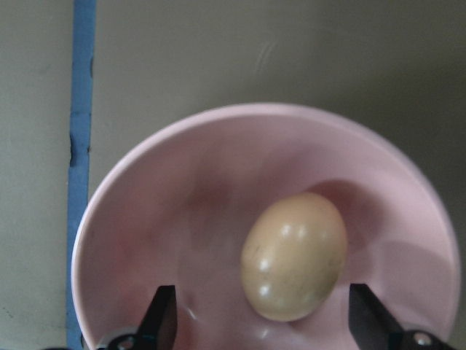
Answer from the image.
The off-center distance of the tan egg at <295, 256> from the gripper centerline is 1.1 centimeters right.
